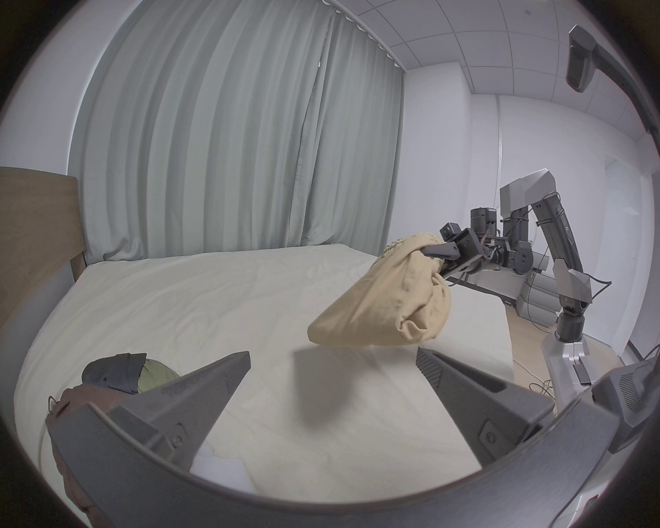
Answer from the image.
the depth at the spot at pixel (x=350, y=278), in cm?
Around 90.2 cm.
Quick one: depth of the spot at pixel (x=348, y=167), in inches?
Around 59.4 in.
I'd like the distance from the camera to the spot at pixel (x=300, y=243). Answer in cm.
Around 151.7 cm.
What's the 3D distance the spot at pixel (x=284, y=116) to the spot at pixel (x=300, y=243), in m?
Around 1.003 m.
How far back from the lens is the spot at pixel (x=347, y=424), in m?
Around 0.237 m.
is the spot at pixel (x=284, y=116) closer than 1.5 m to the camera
Yes.
